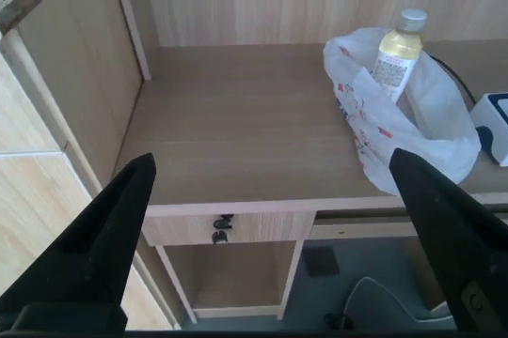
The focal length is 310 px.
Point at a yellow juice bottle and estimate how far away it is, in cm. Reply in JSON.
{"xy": [400, 47], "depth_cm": 47.1}
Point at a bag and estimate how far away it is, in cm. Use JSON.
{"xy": [437, 95], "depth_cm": 53.7}
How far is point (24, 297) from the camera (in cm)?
7.1
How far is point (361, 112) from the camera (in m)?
0.440
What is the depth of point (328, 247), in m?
1.132
